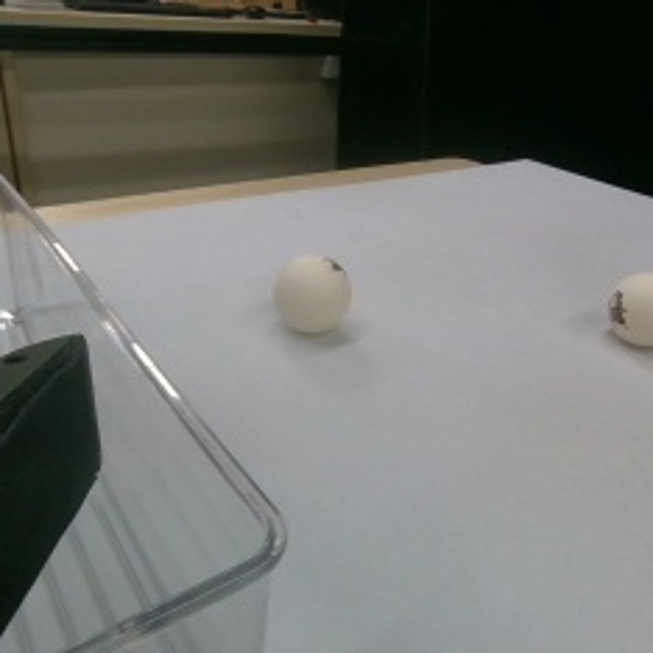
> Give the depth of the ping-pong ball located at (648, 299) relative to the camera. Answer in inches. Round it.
~12 in
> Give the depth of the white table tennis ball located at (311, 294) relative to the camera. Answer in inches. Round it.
~12 in
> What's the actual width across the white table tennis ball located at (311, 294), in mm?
~37 mm
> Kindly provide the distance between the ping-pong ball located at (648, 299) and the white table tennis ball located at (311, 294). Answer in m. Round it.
~0.18 m
